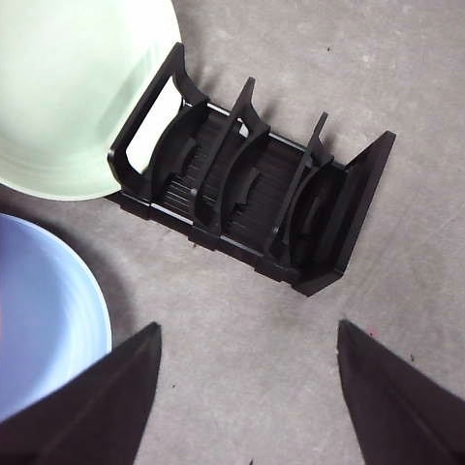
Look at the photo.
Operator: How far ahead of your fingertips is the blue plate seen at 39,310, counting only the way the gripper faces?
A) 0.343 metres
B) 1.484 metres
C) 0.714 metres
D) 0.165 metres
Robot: D
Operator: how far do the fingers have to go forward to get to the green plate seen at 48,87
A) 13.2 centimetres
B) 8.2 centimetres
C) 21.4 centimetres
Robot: C
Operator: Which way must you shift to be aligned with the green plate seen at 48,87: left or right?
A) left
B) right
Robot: A
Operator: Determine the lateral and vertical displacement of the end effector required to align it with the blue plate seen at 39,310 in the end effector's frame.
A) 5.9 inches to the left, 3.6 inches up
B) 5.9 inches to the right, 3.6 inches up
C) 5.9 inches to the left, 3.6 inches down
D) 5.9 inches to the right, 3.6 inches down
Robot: C
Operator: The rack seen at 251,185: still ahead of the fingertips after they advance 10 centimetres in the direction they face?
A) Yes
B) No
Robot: A
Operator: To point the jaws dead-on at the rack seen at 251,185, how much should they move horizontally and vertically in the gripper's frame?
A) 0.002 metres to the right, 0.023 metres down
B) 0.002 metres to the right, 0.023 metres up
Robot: A
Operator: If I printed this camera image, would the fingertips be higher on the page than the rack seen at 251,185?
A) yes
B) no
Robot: B
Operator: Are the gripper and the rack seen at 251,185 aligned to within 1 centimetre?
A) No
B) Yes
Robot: A
